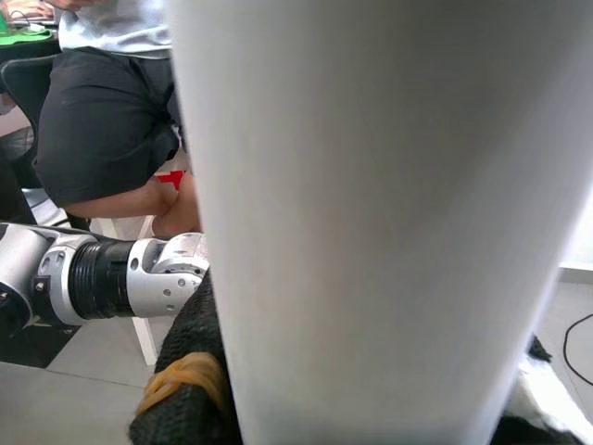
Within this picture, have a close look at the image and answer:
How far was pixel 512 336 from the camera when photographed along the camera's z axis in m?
0.062

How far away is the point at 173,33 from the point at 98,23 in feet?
2.827

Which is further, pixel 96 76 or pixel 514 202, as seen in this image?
pixel 96 76

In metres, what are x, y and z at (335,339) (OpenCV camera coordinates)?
(0.006, 0.019, 0.058)

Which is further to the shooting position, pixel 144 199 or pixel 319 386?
pixel 144 199

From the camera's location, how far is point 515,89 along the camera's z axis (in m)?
0.044

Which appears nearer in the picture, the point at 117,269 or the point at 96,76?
the point at 117,269

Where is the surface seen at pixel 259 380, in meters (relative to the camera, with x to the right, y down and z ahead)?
(-0.007, 0.029, 0.067)

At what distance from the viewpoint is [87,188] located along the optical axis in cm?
66.1

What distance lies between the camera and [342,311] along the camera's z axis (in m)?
0.056

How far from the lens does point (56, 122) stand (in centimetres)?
65.3

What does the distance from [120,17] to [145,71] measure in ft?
0.365

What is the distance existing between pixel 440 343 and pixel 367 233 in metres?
0.023

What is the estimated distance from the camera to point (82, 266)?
0.264 metres

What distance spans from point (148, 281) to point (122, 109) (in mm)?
584

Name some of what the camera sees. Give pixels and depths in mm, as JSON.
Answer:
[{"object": "seated person", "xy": [110, 120], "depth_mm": 699}]

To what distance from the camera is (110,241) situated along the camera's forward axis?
279 millimetres

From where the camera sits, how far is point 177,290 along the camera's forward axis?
25.1 cm
